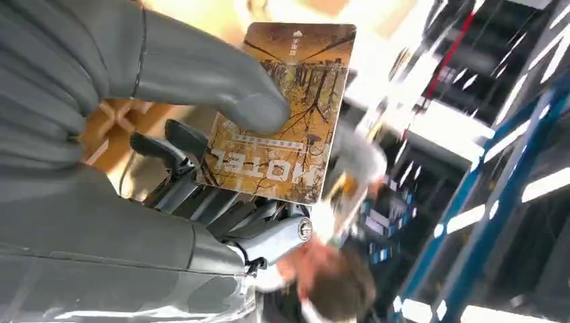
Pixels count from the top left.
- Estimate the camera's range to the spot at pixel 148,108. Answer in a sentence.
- Its depth is about 31.9 centimetres.
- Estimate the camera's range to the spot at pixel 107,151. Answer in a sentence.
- Its depth is about 30.7 centimetres.
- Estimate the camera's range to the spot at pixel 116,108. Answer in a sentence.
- Its depth is about 29.5 centimetres.
